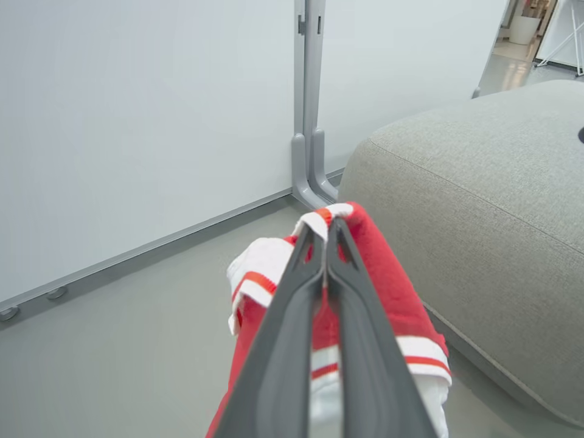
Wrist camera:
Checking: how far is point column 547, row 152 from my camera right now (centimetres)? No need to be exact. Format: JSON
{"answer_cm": 42}

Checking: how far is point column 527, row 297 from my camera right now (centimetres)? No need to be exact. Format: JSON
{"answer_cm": 35}

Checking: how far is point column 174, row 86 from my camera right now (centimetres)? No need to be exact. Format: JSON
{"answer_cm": 52}

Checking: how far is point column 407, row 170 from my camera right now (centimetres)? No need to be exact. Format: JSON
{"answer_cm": 46}

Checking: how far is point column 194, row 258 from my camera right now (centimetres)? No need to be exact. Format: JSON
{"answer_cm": 70}

